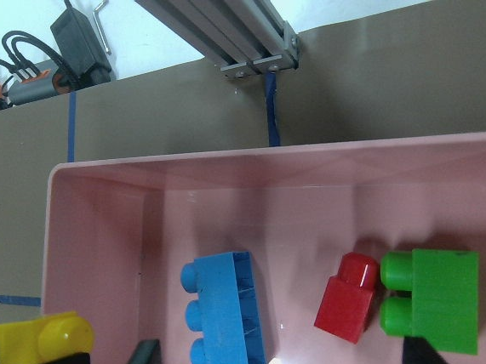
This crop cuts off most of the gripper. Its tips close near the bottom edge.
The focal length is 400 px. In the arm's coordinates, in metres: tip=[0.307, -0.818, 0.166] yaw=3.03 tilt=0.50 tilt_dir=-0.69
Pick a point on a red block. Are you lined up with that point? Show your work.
Red block: pixel (342, 316)
Where the gripper would land: (346, 313)
Offset right in the image ≈ -0.003 m
Offset up in the image ≈ -0.003 m
Image right, in the arm's axes = (cos(yaw), sin(yaw)) = (cos(3.03), sin(3.03)) = (-0.994, 0.111)
Image up, in the arm's axes = (-sin(yaw), cos(yaw)) = (-0.111, -0.994)
Move = offset right × image right + offset up × image up = -0.003 × (-0.994, 0.111) + (-0.003) × (-0.111, -0.994) = (0.003, 0.003) m
New position = tip + move = (0.307, -0.818) + (0.003, 0.003) = (0.310, -0.815) m
Distance to move = √(0.003² + 0.003²) = 0.004 m
Lined up (within 0.02 m)? 0.004 < 0.02, so yes
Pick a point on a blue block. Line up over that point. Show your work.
Blue block: pixel (228, 352)
Where the gripper would land: (346, 313)
Offset right in the image ≈ -0.089 m
Offset up in the image ≈ -0.031 m
Image right, in the arm's axes = (cos(yaw), sin(yaw)) = (cos(3.03), sin(3.03)) = (-0.994, 0.111)
Image up, in the arm's axes = (-sin(yaw), cos(yaw)) = (-0.111, -0.994)
Move = offset right × image right + offset up × image up = -0.089 × (-0.994, 0.111) + (-0.031) × (-0.111, -0.994) = (0.092, 0.021) m
New position = tip + move = (0.307, -0.818) + (0.092, 0.021) = (0.399, -0.797) m
Distance to move = √(0.092² + 0.021²) = 0.094 m
Lined up already (within 0.02 m)? 0.094 ≥ 0.02, so no
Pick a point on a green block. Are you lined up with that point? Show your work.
Green block: pixel (440, 278)
Where the gripper would land: (346, 313)
Offset right in the image ≈ 0.062 m
Offset up in the image ≈ 0.023 m
Image right, in the arm's axes = (cos(yaw), sin(yaw)) = (cos(3.03), sin(3.03)) = (-0.994, 0.111)
Image up, in the arm's axes = (-sin(yaw), cos(yaw)) = (-0.111, -0.994)
Move = offset right × image right + offset up × image up = 0.062 × (-0.994, 0.111) + 0.023 × (-0.111, -0.994) = (-0.064, -0.016) m
New position = tip + move = (0.307, -0.818) + (-0.064, -0.016) = (0.243, -0.834) m
Distance to move = √((-0.064)² + (-0.016)²) = 0.066 m
Lined up (within 0.02 m)? 0.066 ≥ 0.02, so no
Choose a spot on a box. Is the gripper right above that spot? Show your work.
Box: pixel (128, 220)
Where the gripper would land: (346, 313)
Offset right in the image ≈ -0.197 m
Offset up in the image ≈ 0.079 m
Image right, in the arm's axes = (cos(yaw), sin(yaw)) = (cos(3.03), sin(3.03)) = (-0.994, 0.111)
Image up, in the arm's axes = (-sin(yaw), cos(yaw)) = (-0.111, -0.994)
Move = offset right × image right + offset up × image up = -0.197 × (-0.994, 0.111) + 0.079 × (-0.111, -0.994) = (0.187, -0.100) m
New position = tip + move = (0.307, -0.818) + (0.187, -0.100) = (0.494, -0.918) m
Distance to move = √(0.187² + (-0.100)²) = 0.212 m
Lined up (within 0.02 m)? 0.212 ≥ 0.02, so no
